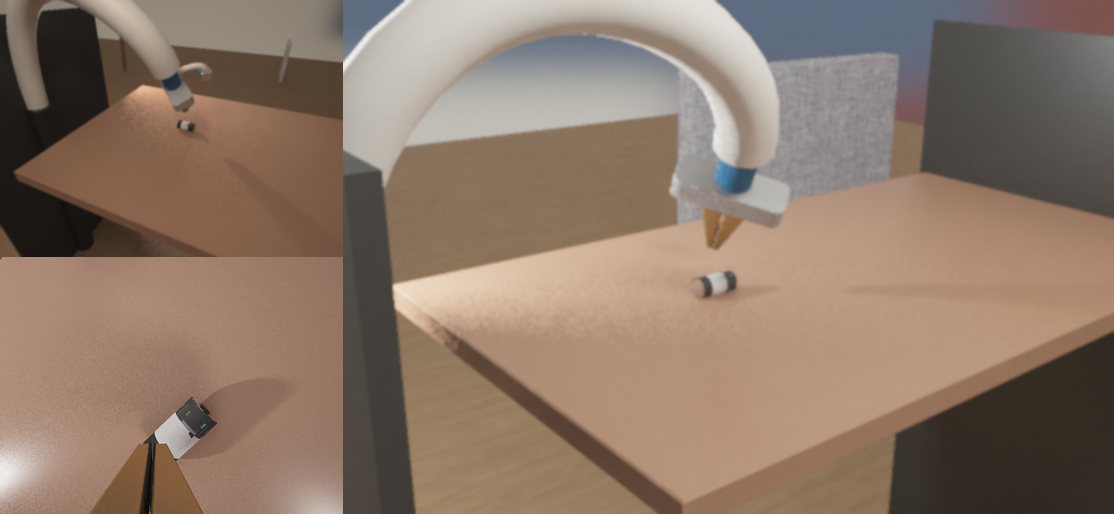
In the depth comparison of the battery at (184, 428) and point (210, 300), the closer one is the battery at (184, 428).
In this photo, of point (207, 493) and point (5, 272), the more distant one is point (5, 272).
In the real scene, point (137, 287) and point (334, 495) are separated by 21.3 centimeters, point to point.
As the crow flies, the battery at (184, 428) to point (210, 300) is 10.2 centimeters.
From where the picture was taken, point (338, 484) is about 14.3 centimeters away.
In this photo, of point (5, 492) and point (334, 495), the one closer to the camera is point (334, 495).
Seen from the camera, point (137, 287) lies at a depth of 18.8 centimeters.
